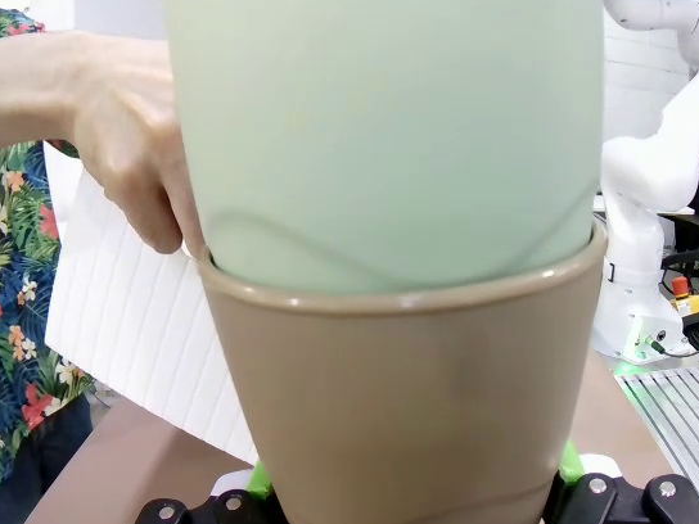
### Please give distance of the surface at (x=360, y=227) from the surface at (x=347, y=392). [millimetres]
24 millimeters

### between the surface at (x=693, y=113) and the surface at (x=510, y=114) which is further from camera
The surface at (x=693, y=113)

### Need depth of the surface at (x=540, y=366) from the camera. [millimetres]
68 millimeters

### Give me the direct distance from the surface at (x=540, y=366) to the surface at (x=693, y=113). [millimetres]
806 millimeters

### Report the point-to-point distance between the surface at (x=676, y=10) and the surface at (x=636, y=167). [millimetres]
312 millimeters

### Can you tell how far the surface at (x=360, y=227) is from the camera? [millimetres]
60 millimeters

